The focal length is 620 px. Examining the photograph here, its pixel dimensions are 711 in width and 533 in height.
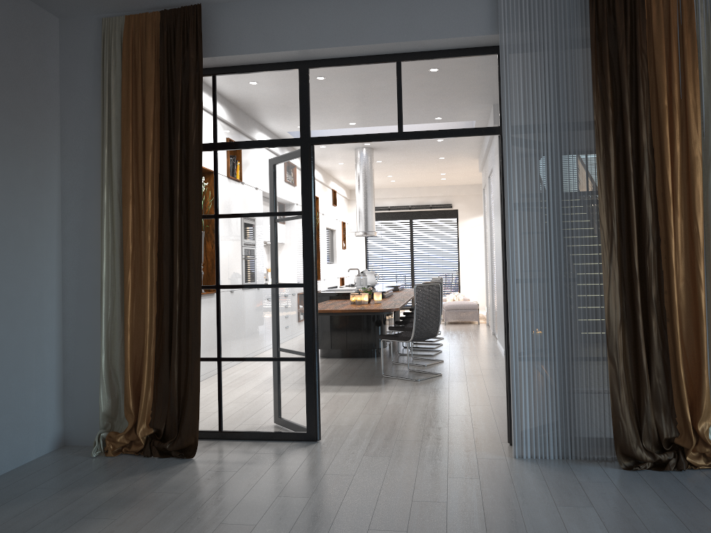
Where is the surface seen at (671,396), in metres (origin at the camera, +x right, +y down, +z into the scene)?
(1.87, 0.87, 3.66)

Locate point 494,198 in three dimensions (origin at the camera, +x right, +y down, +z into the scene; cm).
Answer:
(208, -78, 920)

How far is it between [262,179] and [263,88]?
0.66 metres

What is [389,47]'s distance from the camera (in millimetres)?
4175

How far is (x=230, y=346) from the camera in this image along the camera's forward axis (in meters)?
4.44

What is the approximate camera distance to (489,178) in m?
10.6

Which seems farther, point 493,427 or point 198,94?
point 493,427

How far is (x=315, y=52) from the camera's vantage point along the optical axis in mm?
4235

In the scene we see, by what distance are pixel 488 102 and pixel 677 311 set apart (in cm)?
179

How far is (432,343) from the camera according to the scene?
9575 mm

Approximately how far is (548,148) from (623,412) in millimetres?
1649

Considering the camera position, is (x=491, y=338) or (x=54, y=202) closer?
(x=54, y=202)

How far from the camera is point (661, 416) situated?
12.0 ft

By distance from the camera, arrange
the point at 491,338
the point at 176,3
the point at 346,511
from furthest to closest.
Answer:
the point at 491,338 > the point at 176,3 > the point at 346,511

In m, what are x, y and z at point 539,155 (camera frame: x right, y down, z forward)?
(1.16, -0.60, 3.90)

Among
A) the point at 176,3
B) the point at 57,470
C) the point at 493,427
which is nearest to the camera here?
the point at 57,470

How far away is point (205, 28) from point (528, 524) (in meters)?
3.66

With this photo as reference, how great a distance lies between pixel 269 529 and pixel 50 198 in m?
2.80

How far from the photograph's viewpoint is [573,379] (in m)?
3.82

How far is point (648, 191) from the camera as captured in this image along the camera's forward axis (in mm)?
3714

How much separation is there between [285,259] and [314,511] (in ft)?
6.00

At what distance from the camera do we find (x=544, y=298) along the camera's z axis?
12.7ft
